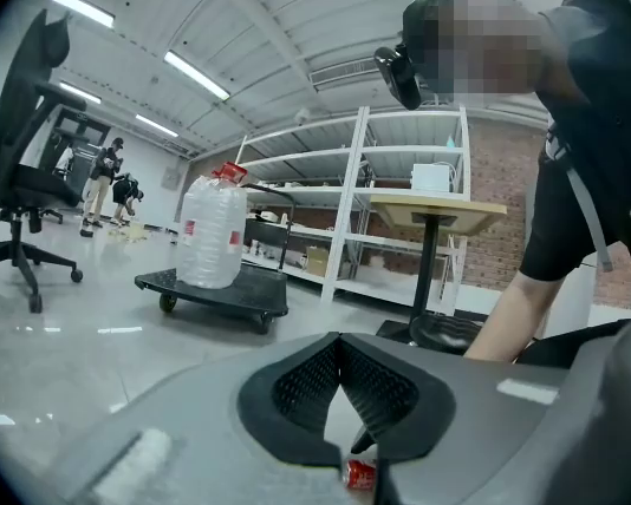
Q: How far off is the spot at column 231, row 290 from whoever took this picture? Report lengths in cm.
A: Looks like 71.9 centimeters.
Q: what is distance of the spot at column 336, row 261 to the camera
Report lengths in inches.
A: It's roughly 59.3 inches from the lens.
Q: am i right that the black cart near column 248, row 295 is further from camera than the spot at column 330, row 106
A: No
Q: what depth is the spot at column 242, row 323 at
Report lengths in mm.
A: Roughly 810 millimeters.
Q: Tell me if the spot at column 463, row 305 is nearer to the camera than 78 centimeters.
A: No
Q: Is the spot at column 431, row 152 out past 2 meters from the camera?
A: No
